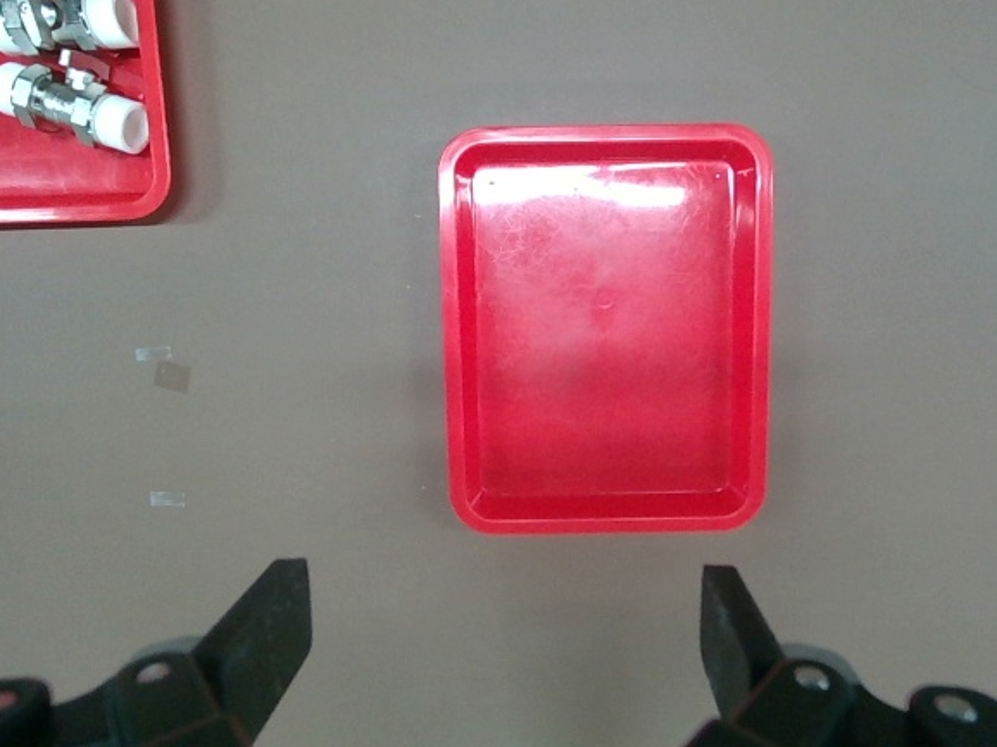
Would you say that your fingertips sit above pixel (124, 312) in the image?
No.

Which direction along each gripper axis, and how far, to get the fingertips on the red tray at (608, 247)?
2.3 inches to the right, 3.4 inches up and 16.0 inches forward, gripper frame.

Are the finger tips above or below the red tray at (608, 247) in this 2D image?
The finger tips appear below the red tray at (608, 247) in the 2D image.

